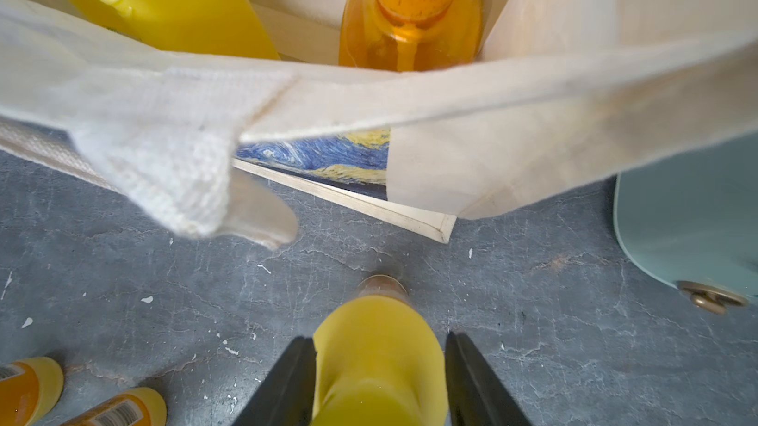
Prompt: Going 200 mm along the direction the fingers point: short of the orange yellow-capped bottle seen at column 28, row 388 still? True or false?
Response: false

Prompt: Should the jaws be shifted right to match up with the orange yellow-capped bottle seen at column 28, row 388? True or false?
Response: false

